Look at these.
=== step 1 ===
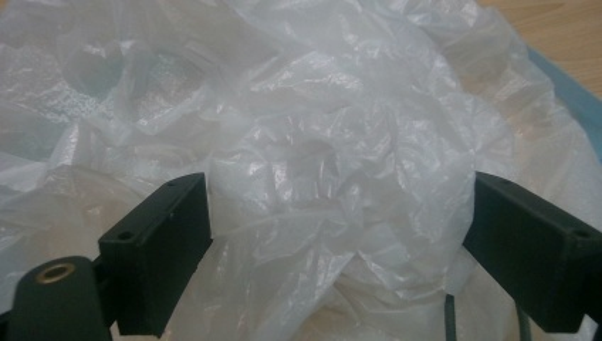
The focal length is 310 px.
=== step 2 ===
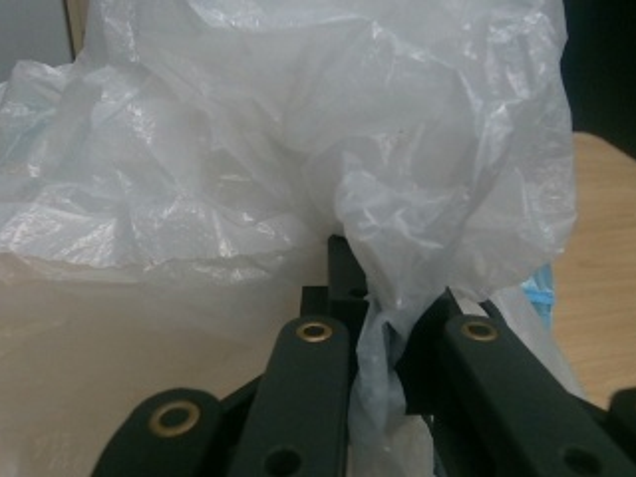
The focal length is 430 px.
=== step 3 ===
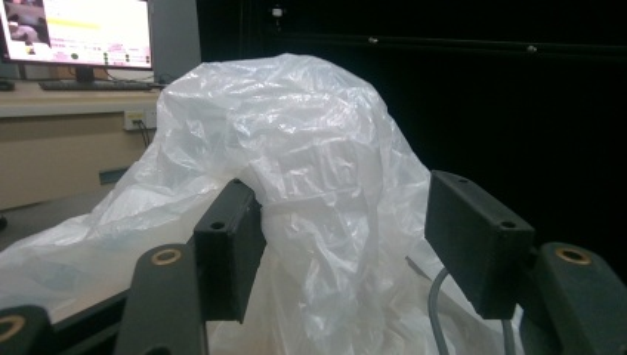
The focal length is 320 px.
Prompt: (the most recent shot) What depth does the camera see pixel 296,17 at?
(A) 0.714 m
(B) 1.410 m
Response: B

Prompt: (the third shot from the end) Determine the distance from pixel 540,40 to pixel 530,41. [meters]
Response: 0.008 m

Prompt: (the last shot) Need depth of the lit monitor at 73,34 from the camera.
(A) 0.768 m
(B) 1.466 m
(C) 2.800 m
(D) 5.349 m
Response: B

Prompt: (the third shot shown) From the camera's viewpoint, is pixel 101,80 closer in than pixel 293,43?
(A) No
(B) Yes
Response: A

